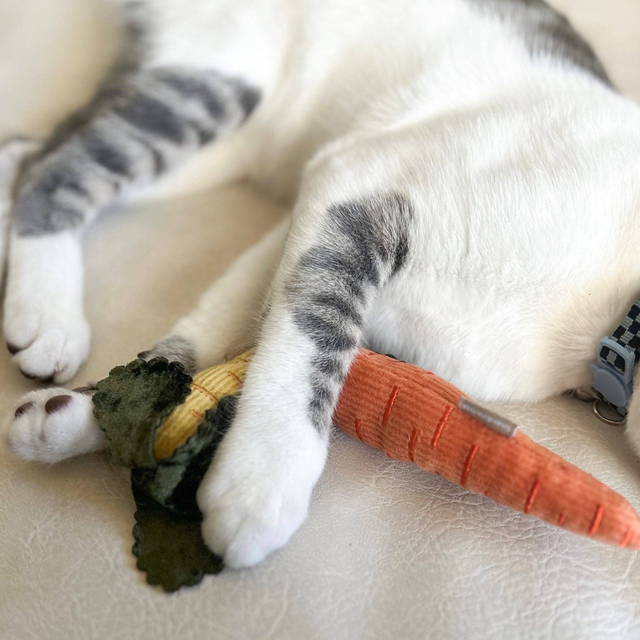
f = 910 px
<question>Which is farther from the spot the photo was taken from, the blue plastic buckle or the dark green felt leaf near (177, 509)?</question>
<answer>the blue plastic buckle</answer>
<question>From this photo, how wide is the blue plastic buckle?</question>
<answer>approximately 1.4 centimetres</answer>
